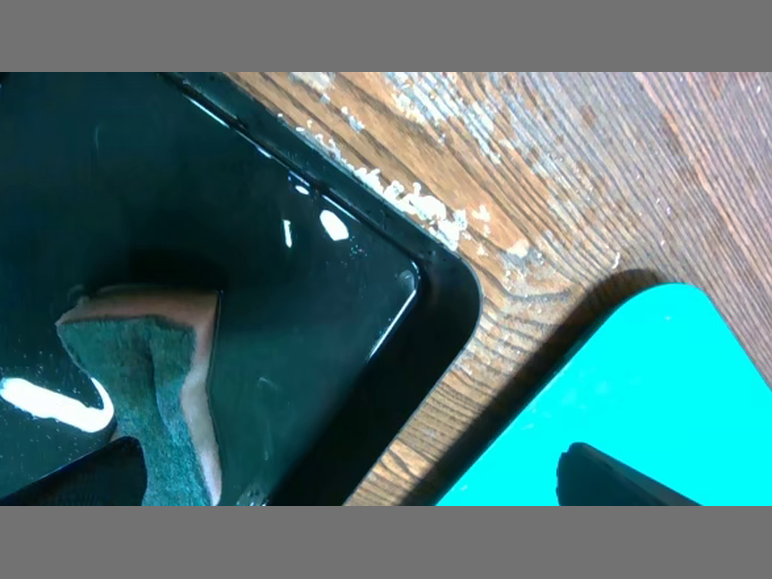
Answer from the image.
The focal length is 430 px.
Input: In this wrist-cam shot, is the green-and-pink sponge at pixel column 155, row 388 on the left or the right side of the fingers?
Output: left
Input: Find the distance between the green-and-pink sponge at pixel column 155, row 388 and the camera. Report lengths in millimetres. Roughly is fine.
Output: 154
